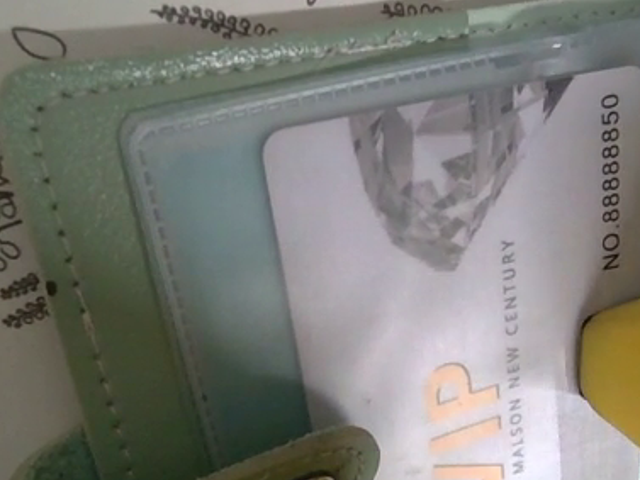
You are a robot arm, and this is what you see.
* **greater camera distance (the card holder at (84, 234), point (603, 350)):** point (603, 350)
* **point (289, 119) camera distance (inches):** 3
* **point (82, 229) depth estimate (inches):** 3
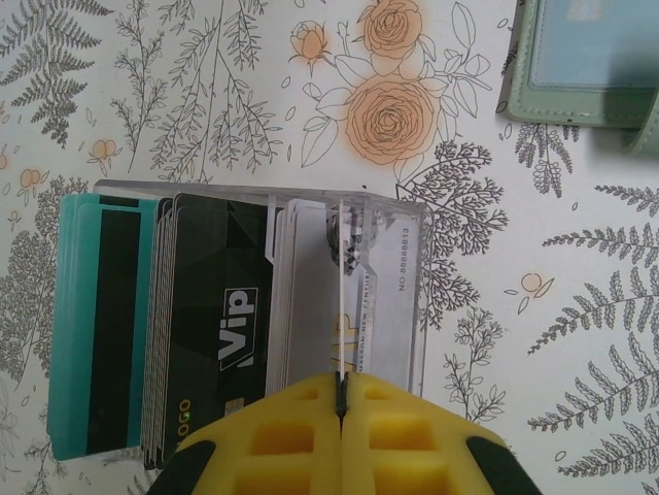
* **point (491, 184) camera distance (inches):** 6
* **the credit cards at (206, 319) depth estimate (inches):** 5
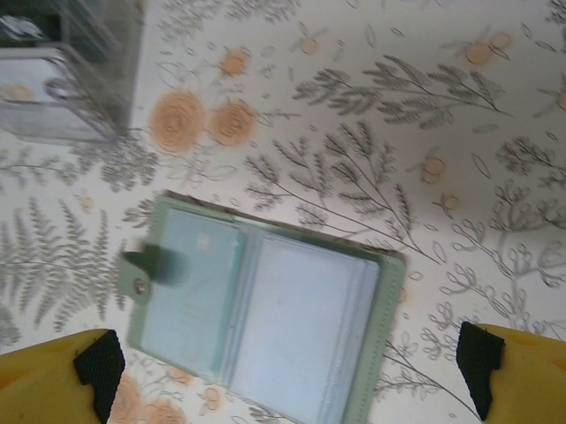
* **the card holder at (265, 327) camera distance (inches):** 8
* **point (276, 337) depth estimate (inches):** 8
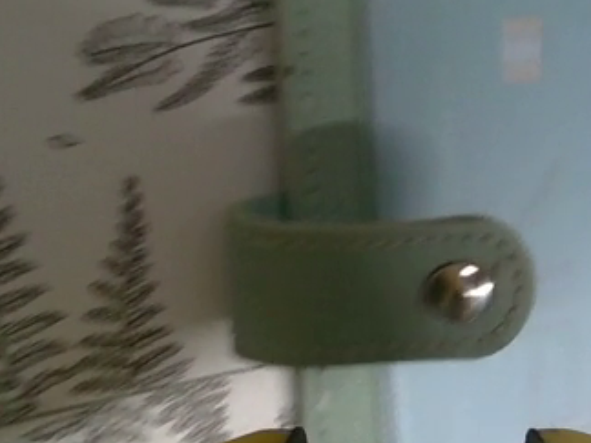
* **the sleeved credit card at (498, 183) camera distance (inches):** 5
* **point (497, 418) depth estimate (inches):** 5
